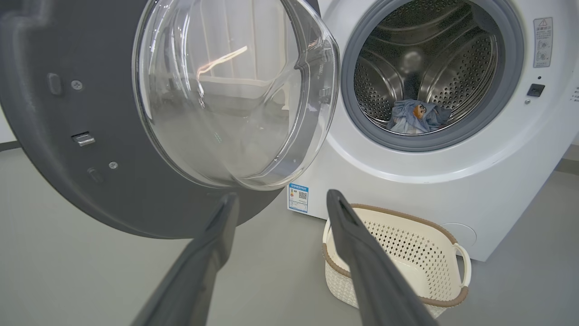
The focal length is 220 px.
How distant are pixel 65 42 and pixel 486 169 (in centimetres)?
65.4

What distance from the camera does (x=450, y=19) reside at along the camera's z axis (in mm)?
554

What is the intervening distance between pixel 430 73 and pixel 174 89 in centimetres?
75.7

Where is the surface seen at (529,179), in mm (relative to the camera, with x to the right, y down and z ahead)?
(483, 40, 415)

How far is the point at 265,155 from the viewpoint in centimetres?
35.7

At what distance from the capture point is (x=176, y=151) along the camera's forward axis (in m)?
0.248

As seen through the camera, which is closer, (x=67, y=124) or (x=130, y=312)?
(x=67, y=124)

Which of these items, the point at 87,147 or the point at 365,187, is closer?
the point at 87,147

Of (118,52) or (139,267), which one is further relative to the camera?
(139,267)

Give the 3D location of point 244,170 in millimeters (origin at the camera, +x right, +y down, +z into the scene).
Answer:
(-66, 18, 332)

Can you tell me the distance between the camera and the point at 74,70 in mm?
164

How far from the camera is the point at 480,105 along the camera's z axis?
416mm

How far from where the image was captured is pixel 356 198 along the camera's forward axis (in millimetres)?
601

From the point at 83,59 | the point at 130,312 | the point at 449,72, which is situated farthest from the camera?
the point at 449,72

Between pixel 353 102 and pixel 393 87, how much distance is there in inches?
14.03

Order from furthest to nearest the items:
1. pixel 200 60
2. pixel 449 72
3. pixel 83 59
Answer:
1. pixel 449 72
2. pixel 200 60
3. pixel 83 59

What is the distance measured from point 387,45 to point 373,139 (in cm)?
38.5

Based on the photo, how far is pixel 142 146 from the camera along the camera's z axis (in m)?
0.221

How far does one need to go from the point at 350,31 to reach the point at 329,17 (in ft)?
0.163

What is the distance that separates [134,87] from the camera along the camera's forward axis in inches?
7.89

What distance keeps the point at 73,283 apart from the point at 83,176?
1.929 feet

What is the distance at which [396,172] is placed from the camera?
0.538 m

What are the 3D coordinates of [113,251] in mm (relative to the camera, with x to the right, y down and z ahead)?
(-503, 269, 620)
